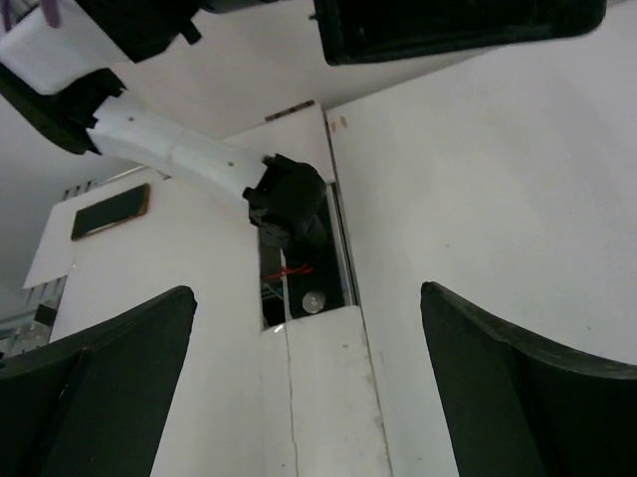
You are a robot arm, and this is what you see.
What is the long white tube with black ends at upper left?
It looks like a link of a robot arm.
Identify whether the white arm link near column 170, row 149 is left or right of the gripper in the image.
The white arm link near column 170, row 149? left.
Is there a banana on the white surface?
No, there's no banana.
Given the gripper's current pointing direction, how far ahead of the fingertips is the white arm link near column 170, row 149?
0.264m along the approach axis.
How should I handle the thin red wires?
Gently, without pulling on them.
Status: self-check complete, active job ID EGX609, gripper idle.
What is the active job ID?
The active job ID is EGX609.
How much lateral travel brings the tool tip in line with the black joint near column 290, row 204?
Just about 0.026m to the left.
